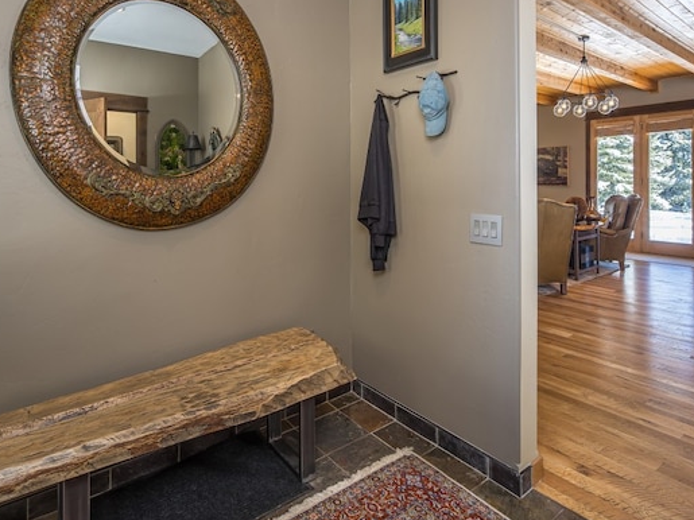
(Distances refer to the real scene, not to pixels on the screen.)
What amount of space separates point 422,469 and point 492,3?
1.99 m

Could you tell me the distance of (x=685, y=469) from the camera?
6.74 ft

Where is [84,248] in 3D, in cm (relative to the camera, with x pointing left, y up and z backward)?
(106, 5, -186)

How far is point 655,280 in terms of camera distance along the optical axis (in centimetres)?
575

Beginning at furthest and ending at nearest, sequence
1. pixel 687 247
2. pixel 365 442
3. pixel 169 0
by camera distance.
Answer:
pixel 687 247 → pixel 365 442 → pixel 169 0

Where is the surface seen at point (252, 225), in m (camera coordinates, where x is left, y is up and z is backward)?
(0.47, 0.17, -2.30)

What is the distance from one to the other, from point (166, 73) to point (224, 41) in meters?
0.30

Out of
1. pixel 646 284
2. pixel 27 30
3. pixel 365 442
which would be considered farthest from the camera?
pixel 646 284

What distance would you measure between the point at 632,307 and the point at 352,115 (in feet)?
11.9

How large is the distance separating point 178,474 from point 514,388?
150 centimetres

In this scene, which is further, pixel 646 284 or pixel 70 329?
pixel 646 284

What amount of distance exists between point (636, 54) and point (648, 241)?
3.27 metres

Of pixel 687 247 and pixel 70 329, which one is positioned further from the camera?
pixel 687 247

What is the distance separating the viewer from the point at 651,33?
4775 millimetres

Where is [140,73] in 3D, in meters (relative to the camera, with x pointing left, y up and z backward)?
(0.87, 0.79, -1.94)

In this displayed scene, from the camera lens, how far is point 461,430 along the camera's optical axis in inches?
85.0

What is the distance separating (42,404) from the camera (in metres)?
1.70

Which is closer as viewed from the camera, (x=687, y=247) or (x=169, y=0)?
(x=169, y=0)

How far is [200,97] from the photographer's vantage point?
2088mm

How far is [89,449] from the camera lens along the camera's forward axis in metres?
1.38

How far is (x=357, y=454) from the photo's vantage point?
2199 millimetres

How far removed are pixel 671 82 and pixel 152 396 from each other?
872 cm

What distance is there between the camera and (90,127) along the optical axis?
179 centimetres
